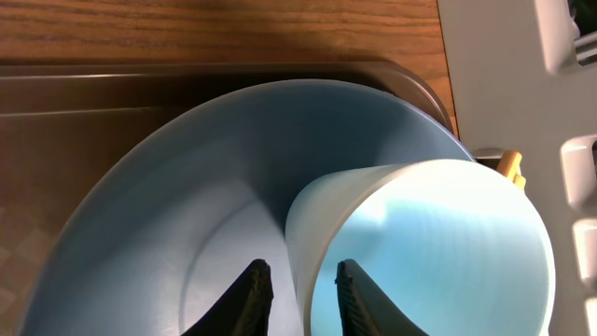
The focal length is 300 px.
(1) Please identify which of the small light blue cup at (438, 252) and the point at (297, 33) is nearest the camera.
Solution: I'd say the small light blue cup at (438, 252).
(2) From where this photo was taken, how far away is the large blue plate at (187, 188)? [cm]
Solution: Approximately 12.3 centimeters.
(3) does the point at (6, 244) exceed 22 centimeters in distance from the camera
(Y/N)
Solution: N
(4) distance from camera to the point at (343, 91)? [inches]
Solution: Around 4.8 inches.
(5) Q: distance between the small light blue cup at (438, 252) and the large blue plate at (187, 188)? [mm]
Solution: Somewhere around 108 millimeters.
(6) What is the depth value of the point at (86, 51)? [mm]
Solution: The depth is 136 millimeters.
